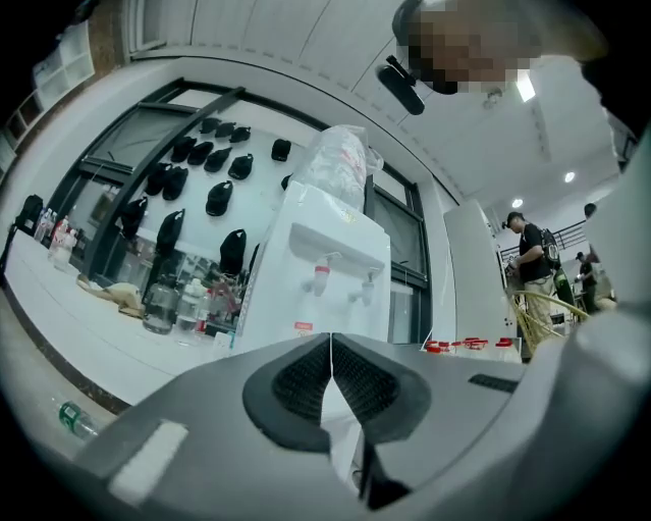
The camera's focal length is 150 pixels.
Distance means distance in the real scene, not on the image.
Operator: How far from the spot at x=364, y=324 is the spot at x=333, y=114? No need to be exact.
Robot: 205 centimeters
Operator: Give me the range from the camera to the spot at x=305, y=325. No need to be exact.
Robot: 26 centimeters
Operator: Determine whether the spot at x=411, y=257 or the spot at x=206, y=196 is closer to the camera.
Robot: the spot at x=206, y=196
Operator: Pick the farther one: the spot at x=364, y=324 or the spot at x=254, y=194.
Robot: the spot at x=254, y=194
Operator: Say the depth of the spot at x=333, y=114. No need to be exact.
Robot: 133 centimeters
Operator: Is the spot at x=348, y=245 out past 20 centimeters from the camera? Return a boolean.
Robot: true
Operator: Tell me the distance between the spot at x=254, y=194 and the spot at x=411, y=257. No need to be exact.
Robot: 152 centimeters
